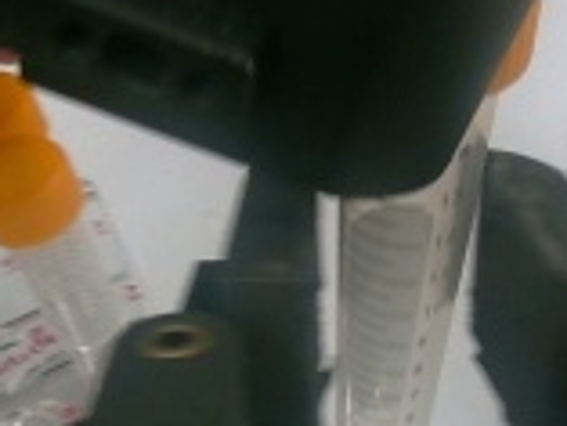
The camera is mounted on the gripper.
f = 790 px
How far does point <391, 402> lie from the point of view of this shot? (Unit: mm) Format: JSON
Answer: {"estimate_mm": 105}
What's the range from the camera to point <521, 341>? (Unit: mm) Format: JSON
Answer: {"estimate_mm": 79}
Point <525, 182> — depth? (Unit: mm) Format: JSON
Answer: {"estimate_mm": 88}
